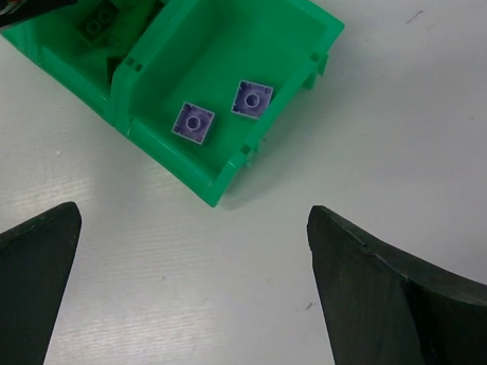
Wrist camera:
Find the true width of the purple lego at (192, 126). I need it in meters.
0.031 meters
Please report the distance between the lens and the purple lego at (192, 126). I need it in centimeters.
39.0 centimeters
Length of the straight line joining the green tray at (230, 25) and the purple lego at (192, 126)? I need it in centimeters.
10.6 centimeters
